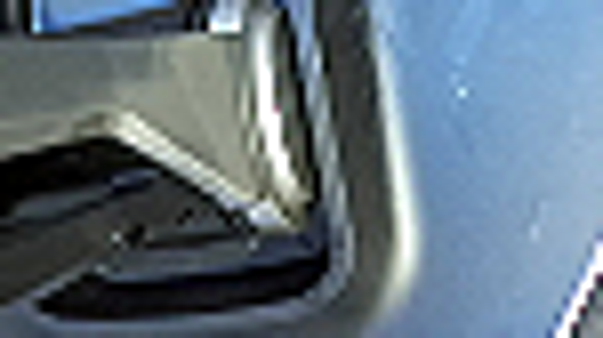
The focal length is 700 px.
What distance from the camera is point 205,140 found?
0.946ft

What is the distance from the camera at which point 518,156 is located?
1.246ft

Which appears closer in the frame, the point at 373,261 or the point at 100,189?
the point at 100,189

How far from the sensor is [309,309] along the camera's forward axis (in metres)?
0.397

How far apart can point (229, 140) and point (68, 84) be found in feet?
0.332

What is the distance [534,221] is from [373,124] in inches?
3.93

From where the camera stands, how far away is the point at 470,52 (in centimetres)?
38.4

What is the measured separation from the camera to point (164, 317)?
1.373 ft

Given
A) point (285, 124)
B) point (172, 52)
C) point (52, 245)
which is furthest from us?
point (285, 124)

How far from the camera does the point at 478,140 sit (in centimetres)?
38.5

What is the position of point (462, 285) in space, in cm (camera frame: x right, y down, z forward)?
(8.8, 6.4, 39.0)

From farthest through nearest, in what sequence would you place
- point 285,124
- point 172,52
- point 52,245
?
point 285,124 > point 172,52 > point 52,245

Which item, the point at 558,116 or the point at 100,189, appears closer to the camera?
the point at 100,189

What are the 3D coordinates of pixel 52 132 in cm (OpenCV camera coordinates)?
(-7.5, -1.1, 20.7)

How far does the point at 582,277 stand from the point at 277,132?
176 millimetres

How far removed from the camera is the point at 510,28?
1.240ft

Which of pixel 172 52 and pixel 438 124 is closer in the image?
pixel 172 52

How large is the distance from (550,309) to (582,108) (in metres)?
0.107

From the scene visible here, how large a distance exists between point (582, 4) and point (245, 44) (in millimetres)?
176

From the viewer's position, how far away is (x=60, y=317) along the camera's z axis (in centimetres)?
43.9

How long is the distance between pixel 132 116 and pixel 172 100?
28 mm

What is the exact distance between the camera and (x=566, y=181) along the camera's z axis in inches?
14.72

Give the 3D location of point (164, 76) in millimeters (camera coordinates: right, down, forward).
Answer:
(-52, -35, 266)
